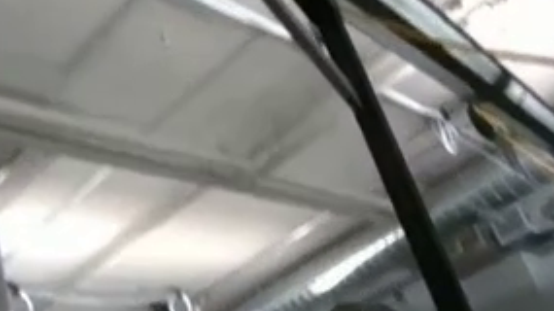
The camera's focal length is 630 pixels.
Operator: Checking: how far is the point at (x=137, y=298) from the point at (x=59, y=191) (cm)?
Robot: The vector from the point at (x=137, y=298) to the point at (x=59, y=191) has a length of 165 cm.
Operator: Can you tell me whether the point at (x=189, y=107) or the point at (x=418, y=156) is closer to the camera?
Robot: Out of the point at (x=189, y=107) and the point at (x=418, y=156), closest to the camera is the point at (x=189, y=107).
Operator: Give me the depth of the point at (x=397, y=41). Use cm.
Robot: In camera coordinates, the point at (x=397, y=41) has a depth of 212 cm.
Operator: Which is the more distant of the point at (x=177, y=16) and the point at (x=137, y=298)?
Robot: In terms of distance to the camera, between the point at (x=177, y=16) and the point at (x=137, y=298) the larger belongs to the point at (x=137, y=298).
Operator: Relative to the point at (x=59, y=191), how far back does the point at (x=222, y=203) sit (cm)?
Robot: The front-to-back separation from the point at (x=59, y=191) back to the point at (x=222, y=203) is 68 cm.
